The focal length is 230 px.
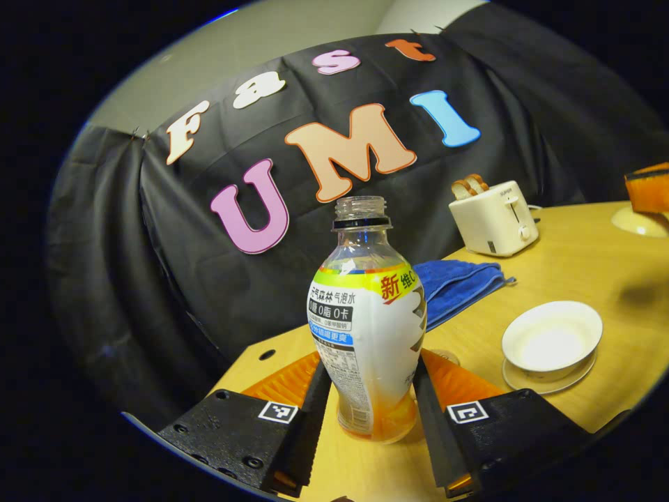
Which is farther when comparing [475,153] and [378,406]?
[475,153]

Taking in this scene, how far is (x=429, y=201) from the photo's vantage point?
67.0 centimetres

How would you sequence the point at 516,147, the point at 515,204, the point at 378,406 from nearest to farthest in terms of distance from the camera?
the point at 378,406
the point at 515,204
the point at 516,147

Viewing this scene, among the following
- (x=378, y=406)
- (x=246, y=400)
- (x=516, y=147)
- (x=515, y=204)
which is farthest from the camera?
(x=516, y=147)

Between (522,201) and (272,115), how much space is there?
0.868 metres

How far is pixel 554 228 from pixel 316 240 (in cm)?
71.7

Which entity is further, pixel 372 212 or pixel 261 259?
pixel 261 259

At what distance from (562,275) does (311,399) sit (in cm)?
39.6

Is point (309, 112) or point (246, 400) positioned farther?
point (309, 112)

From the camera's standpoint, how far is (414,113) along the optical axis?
0.624 meters

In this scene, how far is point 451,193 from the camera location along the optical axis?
63.9cm

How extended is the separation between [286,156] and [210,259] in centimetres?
46.4

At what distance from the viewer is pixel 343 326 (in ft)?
0.287

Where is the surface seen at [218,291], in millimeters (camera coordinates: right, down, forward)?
(-408, 154, 690)

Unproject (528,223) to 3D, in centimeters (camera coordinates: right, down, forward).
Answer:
(43.3, -7.6, 36.0)

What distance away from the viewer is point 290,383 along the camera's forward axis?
93 mm

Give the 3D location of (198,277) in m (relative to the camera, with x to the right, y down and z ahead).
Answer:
(-0.487, 0.099, 0.685)

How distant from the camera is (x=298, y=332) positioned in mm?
602

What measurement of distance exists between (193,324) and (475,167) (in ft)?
3.956

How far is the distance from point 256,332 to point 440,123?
42.14 inches

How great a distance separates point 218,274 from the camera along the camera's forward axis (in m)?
0.690

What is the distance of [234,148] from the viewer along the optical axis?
690 millimetres

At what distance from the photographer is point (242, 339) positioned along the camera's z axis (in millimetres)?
697
